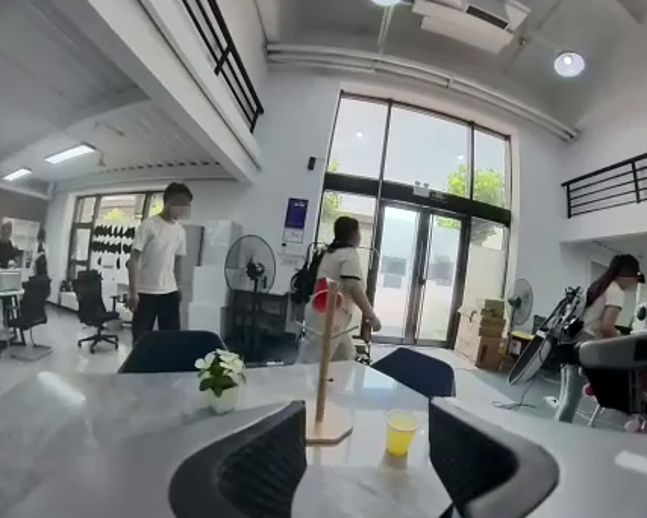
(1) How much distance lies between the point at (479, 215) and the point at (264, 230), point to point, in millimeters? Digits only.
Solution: 3672
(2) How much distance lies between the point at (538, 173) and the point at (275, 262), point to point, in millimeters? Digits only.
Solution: 5258
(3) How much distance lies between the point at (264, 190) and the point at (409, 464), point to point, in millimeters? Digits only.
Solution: 3703
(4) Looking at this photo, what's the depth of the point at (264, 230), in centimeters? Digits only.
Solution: 348.0
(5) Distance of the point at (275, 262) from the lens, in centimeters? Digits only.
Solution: 338.8
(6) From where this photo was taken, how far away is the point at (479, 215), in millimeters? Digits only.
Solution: 3522
